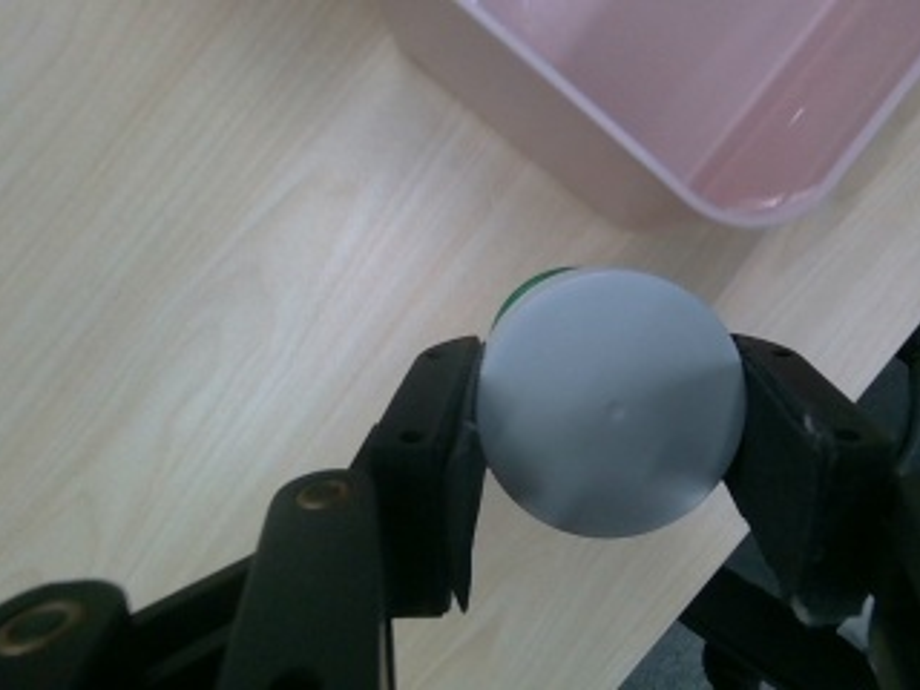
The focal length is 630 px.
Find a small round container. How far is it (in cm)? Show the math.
Position in the image: (610, 401)
Opposite edges: (478, 402), (746, 402)
Apparent span = 746 - 478 = 268 px
Physical span ≈ 3.9 cm
Distance from the camera = focal length × physical span / apparent span = 630 × 3.9 / 268 = 9.2 cm
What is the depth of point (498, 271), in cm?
27.5
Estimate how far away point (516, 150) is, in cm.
26.7
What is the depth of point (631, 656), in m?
0.309
